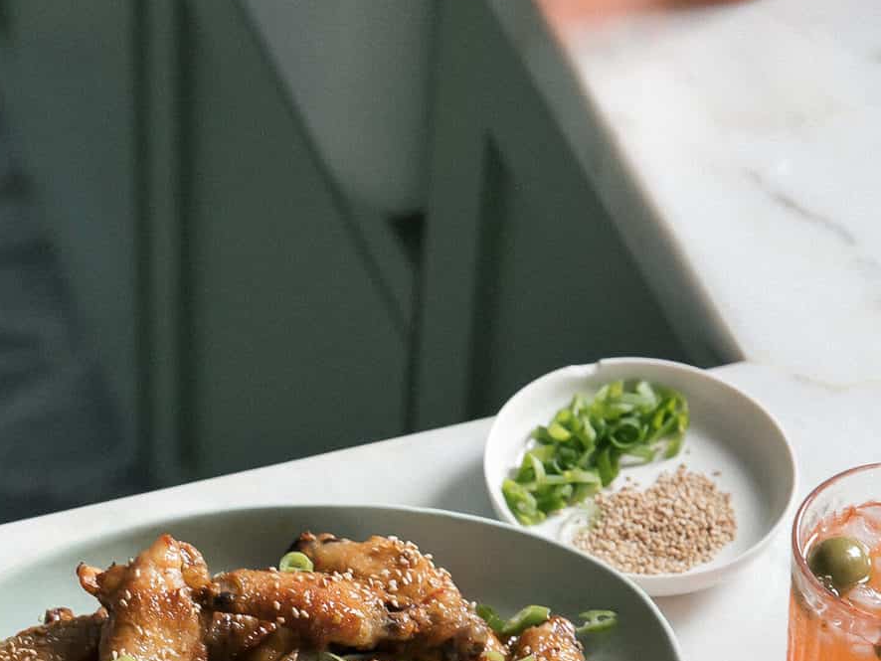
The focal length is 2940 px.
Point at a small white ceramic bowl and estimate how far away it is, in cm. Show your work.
Location: (703, 448)
Edge pixels: (499, 413), (794, 486)
Size in the image = sqrt((794 - 499)^2 + (486 - 413)^2) = 304 px
Real size ≈ 13.3 cm
Distance from the camera = focal length * real size / size in the image = 2940 * 13.3 / 304 = 128.6 cm
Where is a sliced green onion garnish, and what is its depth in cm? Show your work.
Location: (595, 445)
Edge pixels: (505, 499), (683, 395)
Size in the image = sqrt((683 - 505)^2 + (499 - 395)^2) = 206 px
Real size ≈ 9.0 cm
Distance from the camera = focal length * real size / size in the image = 2940 * 9.0 / 206 = 128.4 cm
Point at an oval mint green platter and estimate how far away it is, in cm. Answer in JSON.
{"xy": [224, 548], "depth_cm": 118.9}
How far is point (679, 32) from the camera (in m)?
1.504
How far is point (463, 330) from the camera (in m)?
1.713
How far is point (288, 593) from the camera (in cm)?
109.1
